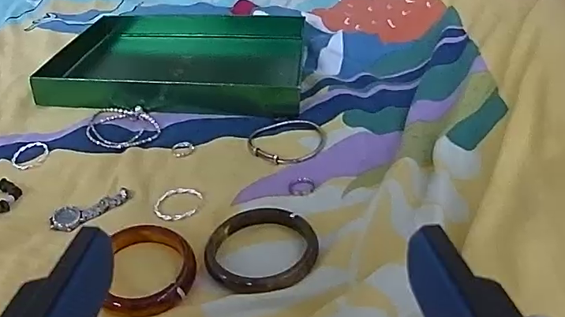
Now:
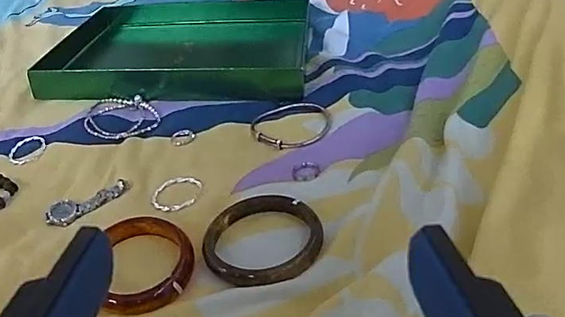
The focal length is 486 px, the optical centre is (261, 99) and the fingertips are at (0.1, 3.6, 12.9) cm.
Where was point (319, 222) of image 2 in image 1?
[314, 235]
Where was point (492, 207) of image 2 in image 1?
[477, 225]
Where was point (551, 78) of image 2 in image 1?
[537, 106]
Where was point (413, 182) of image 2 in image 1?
[404, 200]
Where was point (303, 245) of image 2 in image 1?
[300, 256]
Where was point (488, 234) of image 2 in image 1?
[474, 250]
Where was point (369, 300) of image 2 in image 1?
[363, 308]
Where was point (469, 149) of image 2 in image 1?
[457, 170]
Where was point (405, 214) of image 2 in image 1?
[395, 229]
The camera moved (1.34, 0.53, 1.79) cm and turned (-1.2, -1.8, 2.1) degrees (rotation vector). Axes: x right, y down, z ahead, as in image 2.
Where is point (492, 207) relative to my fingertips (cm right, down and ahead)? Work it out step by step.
In image 1: (477, 225)
Lens distortion: too large to triangulate
Depth ≈ 25.1 cm
Right of the camera ≈ 13.2 cm
Down from the camera ≈ 6.2 cm
From the fingertips = (right, down, depth) − fingertips = (13.2, 6.2, 25.1) − (0.1, 3.6, 12.9) = (13.1, 2.6, 12.2) cm
Would the fingertips close on that exact spot? no
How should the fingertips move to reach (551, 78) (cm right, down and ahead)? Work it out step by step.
In image 1: (537, 106)
Lens distortion: too large to triangulate
Depth ≈ 28.1 cm
Right of the camera ≈ 19.3 cm
Down from the camera ≈ -1.4 cm
From the fingertips = (right, down, depth) − fingertips = (19.3, -1.4, 28.1) − (0.1, 3.6, 12.9) = (19.2, -5.0, 15.2) cm
Would the fingertips close on that exact spot? no
